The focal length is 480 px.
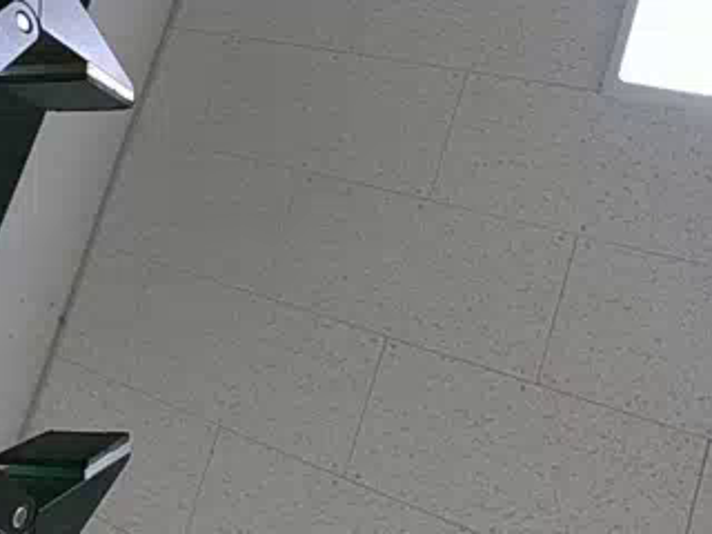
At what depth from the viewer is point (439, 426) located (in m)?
0.929

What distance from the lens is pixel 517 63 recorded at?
100.8 cm

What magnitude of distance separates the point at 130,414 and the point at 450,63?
3.501ft

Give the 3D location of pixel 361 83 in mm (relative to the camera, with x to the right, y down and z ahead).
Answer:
(12, -415, 1088)

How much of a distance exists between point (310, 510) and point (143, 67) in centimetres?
112.6

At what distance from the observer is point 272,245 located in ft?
3.532

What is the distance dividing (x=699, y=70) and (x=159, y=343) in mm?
1266

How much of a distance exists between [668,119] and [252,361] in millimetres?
969

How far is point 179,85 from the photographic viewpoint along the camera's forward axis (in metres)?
1.214

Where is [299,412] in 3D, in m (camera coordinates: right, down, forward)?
(-0.118, 0.304, 1.001)

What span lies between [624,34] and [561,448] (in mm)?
825

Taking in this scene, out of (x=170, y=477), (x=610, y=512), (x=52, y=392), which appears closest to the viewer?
(x=610, y=512)

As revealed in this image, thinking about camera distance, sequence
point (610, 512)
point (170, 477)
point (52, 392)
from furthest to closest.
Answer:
point (52, 392) → point (170, 477) → point (610, 512)

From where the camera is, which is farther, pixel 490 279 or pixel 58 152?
pixel 58 152

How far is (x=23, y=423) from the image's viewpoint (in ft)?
3.787

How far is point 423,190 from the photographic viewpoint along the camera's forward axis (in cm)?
101.2

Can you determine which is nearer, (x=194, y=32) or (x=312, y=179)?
(x=312, y=179)

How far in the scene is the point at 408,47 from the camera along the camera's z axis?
1074 mm

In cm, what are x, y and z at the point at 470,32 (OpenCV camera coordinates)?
(24.9, -51.1, 104.5)

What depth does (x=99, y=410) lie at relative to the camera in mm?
1118

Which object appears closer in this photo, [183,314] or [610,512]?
[610,512]

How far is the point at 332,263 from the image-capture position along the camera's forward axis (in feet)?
3.396

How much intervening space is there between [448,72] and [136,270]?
852 millimetres
